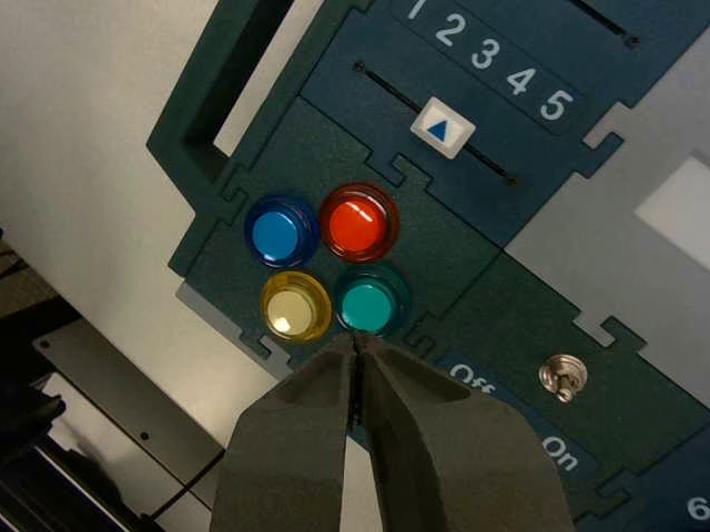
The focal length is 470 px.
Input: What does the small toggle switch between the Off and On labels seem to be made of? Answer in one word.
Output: Metal
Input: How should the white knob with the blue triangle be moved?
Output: Slide it gently along its slot.
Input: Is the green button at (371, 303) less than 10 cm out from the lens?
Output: No
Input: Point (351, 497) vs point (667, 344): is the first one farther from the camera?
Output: Yes
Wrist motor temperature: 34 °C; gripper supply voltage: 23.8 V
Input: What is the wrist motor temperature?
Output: The wrist motor temperature is 34 °C.
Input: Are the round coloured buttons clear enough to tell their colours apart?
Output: Yes, the buttons are in clear enough focus and light to tell their colours apart.
